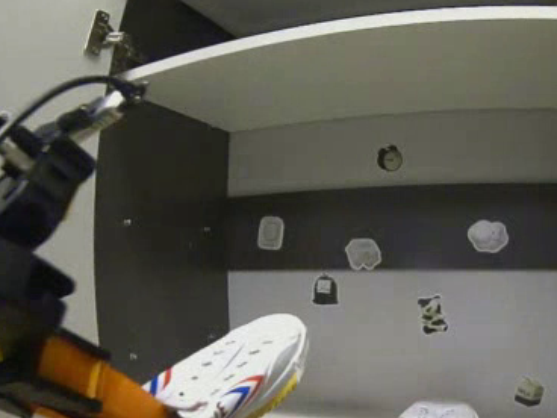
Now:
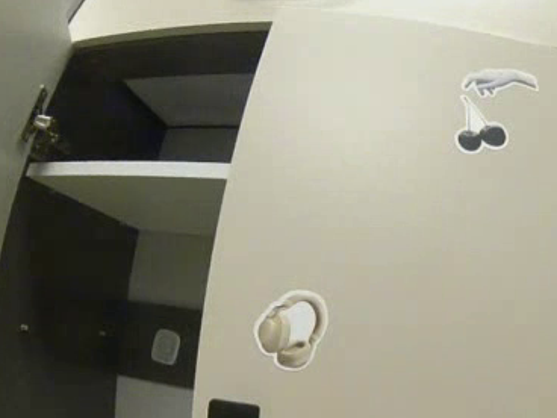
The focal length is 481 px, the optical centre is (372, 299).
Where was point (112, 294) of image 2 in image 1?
[211, 194]
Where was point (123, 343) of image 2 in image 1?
[228, 238]
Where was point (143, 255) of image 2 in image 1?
[236, 155]
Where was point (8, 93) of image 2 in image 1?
[70, 14]
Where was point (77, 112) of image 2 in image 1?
[146, 30]
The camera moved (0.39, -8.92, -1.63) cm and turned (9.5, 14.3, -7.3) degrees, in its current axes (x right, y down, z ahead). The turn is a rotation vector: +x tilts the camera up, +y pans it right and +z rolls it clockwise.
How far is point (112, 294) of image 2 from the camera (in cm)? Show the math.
Match in image 1: (211, 194)
Lens distortion: too large to triangulate
Depth ≈ 58.8 cm
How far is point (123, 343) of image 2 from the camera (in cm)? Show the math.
Match in image 1: (228, 238)
Lens distortion: too large to triangulate
Depth ≈ 62.5 cm
